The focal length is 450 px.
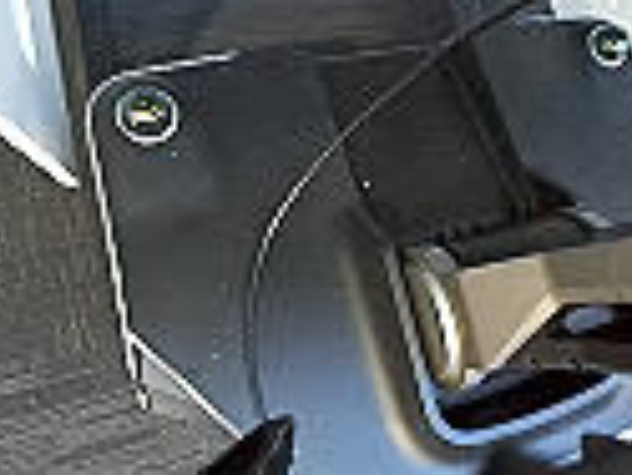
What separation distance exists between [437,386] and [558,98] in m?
0.364

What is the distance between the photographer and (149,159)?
41.7 cm

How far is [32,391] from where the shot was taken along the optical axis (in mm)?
624

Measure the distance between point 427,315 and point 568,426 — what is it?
19.0 centimetres

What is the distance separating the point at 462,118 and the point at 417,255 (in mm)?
236

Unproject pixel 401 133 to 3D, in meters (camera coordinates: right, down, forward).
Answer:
(0.097, -0.116, 0.508)

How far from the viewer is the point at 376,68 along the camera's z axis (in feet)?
1.772

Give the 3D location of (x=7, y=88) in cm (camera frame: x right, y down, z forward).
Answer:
(-27.4, -13.3, 42.6)

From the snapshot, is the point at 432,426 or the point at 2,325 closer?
the point at 432,426

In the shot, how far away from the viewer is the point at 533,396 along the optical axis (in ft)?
1.365

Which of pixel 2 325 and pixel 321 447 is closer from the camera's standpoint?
pixel 321 447

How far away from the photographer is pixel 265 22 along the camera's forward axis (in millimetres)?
758

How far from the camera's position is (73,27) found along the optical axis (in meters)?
0.698

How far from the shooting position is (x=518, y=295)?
0.269m

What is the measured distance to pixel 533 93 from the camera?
513mm

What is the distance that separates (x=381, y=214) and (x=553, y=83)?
272 millimetres

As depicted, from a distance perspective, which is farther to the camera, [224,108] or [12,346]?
[12,346]

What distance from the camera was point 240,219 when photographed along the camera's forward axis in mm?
416

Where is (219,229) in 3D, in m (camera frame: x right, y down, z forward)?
(-0.084, -0.007, 0.411)

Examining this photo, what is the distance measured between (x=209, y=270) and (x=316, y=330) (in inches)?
4.18

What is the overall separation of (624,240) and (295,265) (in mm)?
268
